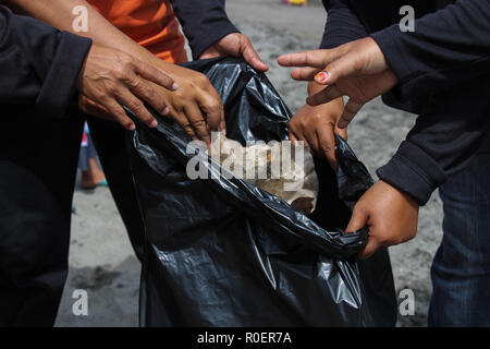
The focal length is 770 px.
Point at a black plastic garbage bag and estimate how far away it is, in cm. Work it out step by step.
Location: (250, 228)
Endpoints: (137, 128), (392, 324)
Span in the image = √((392 − 137)² + (324 − 128)²) = 322 px
True span ≈ 48.0 cm
Depth = focal length × true span / span in the image = 770 × 48.0 / 322 = 114.8 cm
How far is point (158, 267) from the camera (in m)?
1.172
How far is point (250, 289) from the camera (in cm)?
114.8
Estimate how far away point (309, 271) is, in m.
1.134
